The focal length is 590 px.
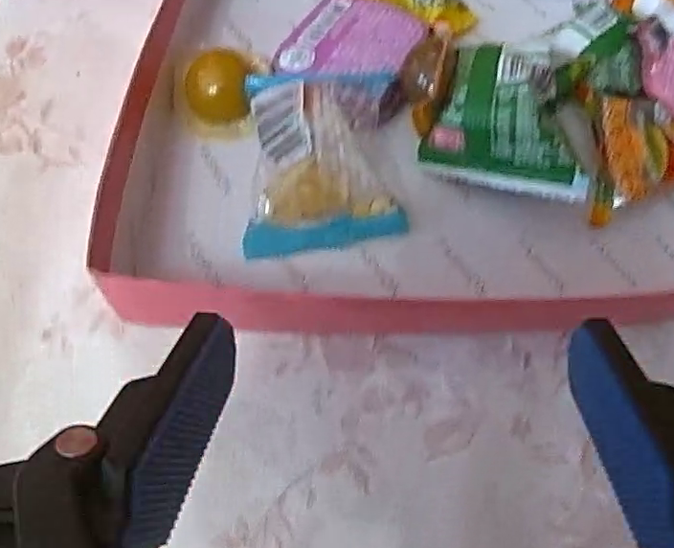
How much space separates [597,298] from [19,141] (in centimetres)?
20.6

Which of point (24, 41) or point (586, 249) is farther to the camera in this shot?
point (24, 41)

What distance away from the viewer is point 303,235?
177 millimetres

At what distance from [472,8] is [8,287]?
0.219 meters

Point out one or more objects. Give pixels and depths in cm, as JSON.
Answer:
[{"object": "pink tray", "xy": [471, 312], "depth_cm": 14.9}]

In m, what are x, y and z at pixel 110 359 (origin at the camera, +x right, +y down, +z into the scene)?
(-0.066, 0.027, 0.163)

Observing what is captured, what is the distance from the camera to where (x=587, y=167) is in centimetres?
18.3

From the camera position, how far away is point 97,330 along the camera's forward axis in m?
0.167

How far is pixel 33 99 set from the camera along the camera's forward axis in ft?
0.686

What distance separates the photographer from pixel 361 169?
0.548 ft

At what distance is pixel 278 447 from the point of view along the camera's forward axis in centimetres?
15.4

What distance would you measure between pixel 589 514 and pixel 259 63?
19.2cm

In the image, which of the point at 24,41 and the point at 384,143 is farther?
the point at 24,41

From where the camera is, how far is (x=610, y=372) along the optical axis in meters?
0.094

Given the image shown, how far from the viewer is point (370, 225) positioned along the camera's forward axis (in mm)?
177

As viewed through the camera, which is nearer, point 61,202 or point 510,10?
point 61,202

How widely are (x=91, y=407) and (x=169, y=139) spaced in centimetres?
9.5

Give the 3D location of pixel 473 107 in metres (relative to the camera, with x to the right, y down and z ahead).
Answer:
(0.041, -0.050, 0.169)
